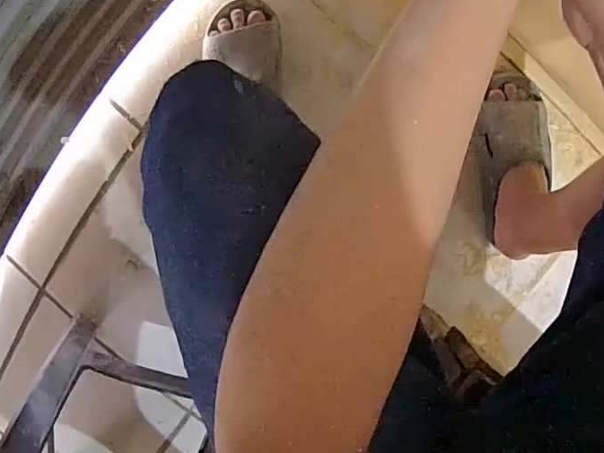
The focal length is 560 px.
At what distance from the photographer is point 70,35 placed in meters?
0.567

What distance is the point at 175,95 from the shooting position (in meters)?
0.275

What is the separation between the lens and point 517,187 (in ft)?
2.229

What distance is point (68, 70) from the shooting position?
24.61 inches

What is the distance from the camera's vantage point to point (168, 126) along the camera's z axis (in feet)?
0.905

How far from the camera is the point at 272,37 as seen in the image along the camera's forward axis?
2.334ft

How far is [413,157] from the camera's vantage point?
0.210 metres

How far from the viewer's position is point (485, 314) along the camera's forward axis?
0.816 m

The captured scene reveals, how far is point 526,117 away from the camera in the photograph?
0.696m
